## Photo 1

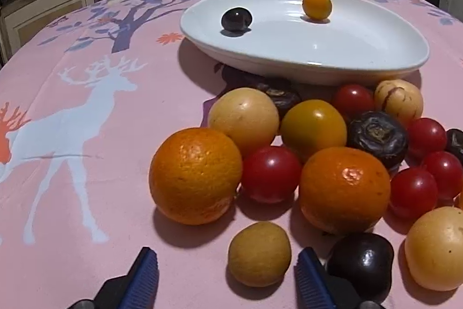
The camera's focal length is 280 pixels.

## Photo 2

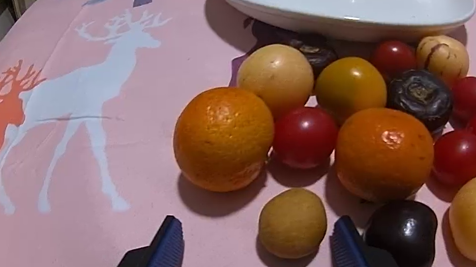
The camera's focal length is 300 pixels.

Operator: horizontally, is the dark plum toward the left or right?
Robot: Right.
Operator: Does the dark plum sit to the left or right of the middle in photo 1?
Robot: Right.
